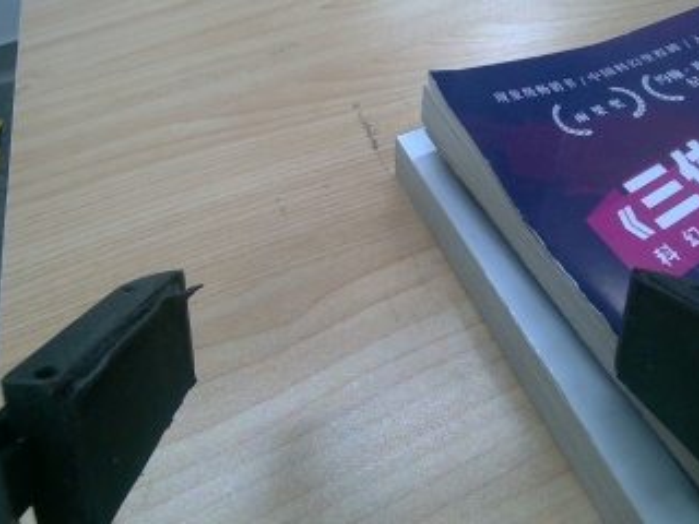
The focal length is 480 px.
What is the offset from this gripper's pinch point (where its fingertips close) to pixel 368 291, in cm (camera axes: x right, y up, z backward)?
(-0.4, -0.2, -4.1)

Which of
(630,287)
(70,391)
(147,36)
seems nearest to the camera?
(70,391)

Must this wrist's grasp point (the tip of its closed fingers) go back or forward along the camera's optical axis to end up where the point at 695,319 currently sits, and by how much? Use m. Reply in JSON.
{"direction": "back", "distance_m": 0.041}

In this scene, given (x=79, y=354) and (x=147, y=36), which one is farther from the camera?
(x=147, y=36)

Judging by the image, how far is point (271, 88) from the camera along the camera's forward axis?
21.5 cm

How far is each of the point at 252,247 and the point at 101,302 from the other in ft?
0.297

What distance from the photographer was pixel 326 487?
125 millimetres

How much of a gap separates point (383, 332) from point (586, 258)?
6.2 cm

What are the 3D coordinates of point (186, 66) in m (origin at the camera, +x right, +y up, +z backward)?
(-0.080, 0.096, -0.232)

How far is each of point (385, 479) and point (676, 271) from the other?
0.088m

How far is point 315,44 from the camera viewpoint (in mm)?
230

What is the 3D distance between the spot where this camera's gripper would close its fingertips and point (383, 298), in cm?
3.9

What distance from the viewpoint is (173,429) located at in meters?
0.138

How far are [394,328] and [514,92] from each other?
7.9cm

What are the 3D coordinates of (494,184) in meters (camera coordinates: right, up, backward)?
(0.038, 0.020, -0.125)

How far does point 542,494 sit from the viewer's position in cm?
11.8

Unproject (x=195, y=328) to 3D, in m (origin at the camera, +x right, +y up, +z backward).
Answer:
(-0.050, -0.022, -0.155)

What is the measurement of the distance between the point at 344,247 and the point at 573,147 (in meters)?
0.077

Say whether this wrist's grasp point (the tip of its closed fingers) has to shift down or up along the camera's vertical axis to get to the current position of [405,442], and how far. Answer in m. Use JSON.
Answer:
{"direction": "down", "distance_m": 0.042}

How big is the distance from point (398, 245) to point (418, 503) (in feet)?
0.261

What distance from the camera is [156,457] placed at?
0.134 metres

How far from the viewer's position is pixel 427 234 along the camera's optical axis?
0.164m

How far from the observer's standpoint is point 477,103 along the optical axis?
13.5cm

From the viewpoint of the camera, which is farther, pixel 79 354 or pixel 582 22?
pixel 582 22

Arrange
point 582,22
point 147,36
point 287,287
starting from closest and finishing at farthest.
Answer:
point 287,287
point 582,22
point 147,36

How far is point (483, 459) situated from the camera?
12.4 centimetres
